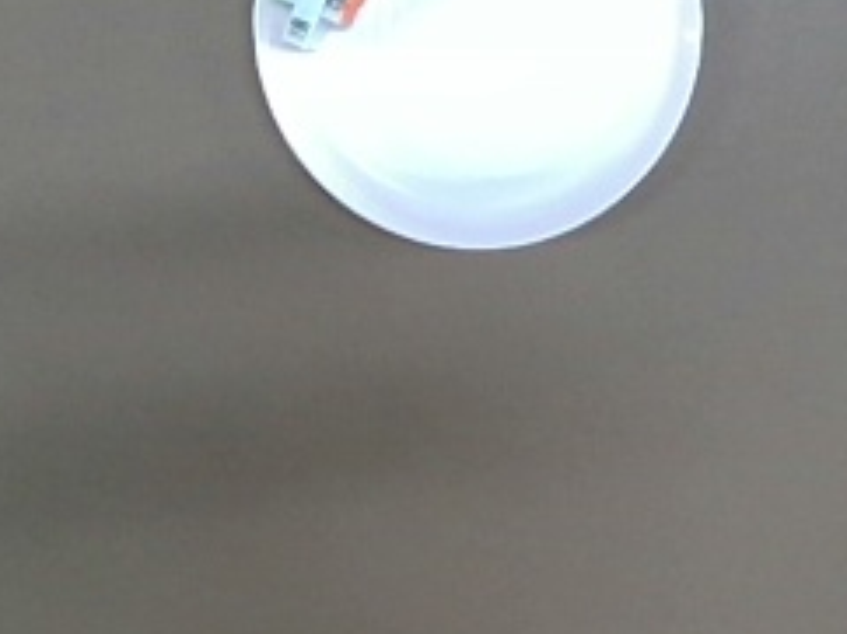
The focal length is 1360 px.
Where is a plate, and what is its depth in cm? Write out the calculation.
Pixel: (509, 82)
Endpoints: (253, 22), (701, 22)
Span in the image = 701 - 253 = 448 px
Actual span ≈ 18.5 cm
Distance from the camera = focal length · actual span / span in the image = 1360 · 18.5 / 448 = 56.2 cm
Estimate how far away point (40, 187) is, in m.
0.583
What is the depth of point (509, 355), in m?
0.593
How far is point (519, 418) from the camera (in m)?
0.597
